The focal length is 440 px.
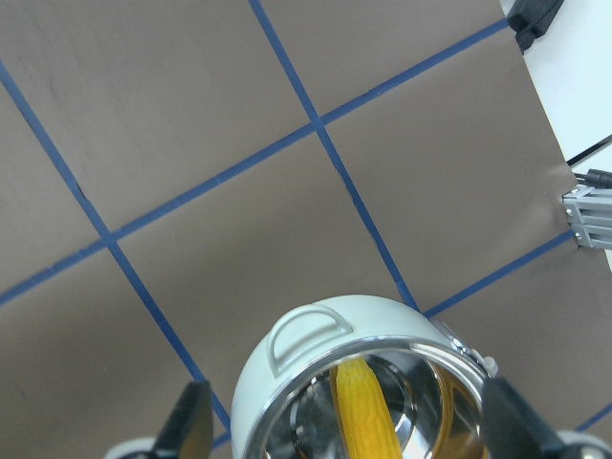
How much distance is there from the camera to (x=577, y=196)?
498mm

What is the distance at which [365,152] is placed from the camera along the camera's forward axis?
468 millimetres

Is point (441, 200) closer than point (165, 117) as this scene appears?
No

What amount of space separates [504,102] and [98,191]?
0.435 meters

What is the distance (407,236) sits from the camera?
1.594 ft

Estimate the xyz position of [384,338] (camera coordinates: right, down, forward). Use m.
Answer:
(0.060, 0.087, 0.353)

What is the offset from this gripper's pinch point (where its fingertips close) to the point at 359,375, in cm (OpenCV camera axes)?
(3.3, 7.6, 24.6)

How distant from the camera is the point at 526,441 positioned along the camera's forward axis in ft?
0.375

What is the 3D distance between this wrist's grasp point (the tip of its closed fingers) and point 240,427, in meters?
0.243

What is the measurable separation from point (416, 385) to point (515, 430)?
0.356m

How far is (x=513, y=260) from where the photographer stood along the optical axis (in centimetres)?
50.9

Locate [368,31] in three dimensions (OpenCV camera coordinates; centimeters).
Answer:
(6.0, -20.3, 45.4)

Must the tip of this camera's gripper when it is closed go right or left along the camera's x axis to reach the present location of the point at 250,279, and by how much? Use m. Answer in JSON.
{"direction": "left", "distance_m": 0.075}

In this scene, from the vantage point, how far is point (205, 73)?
43.3cm

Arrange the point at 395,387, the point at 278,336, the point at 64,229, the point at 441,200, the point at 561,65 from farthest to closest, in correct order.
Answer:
1. the point at 561,65
2. the point at 441,200
3. the point at 395,387
4. the point at 64,229
5. the point at 278,336

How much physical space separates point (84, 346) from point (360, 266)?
29.3cm

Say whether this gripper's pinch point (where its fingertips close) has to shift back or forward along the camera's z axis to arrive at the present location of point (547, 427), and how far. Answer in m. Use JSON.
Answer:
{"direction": "back", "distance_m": 0.047}

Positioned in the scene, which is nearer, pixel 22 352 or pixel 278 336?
pixel 278 336

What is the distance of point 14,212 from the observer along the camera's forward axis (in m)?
0.419

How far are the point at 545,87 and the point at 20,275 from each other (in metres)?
0.642

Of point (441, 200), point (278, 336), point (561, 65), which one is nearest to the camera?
point (278, 336)

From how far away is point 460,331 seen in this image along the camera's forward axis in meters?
0.509

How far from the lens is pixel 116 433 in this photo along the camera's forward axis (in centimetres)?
45.7

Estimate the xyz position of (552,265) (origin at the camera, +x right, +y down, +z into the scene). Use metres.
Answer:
(0.284, 0.043, 0.518)

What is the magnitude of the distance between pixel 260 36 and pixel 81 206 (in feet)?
0.790

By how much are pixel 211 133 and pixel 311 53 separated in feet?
0.424

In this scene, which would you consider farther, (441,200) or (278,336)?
(441,200)
